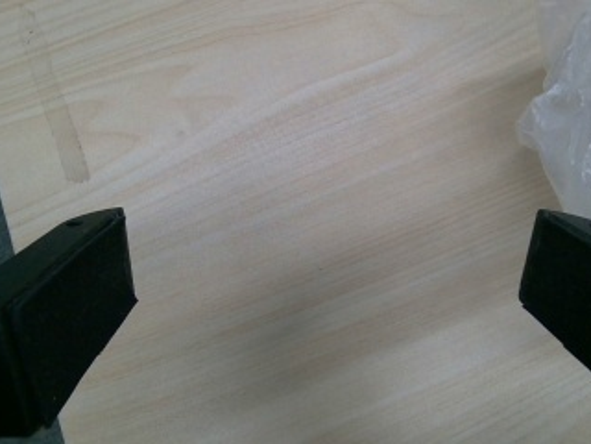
The spot at [78, 202] sits 15.7 centimeters from the camera.
The spot at [95, 67] sits 16.9 centimeters from the camera.
The spot at [527, 123] sits 15.6 centimeters from the camera.
The spot at [403, 154] sits 15.7 centimeters from the camera.
The spot at [224, 37] sits 17.0 centimeters from the camera.
The spot at [392, 309] sits 14.6 centimeters from the camera.
The spot at [468, 69] sits 16.4 centimeters from the camera.
As the crow flies, the spot at [224, 37] to the spot at [392, 309] is 13.1 centimeters.
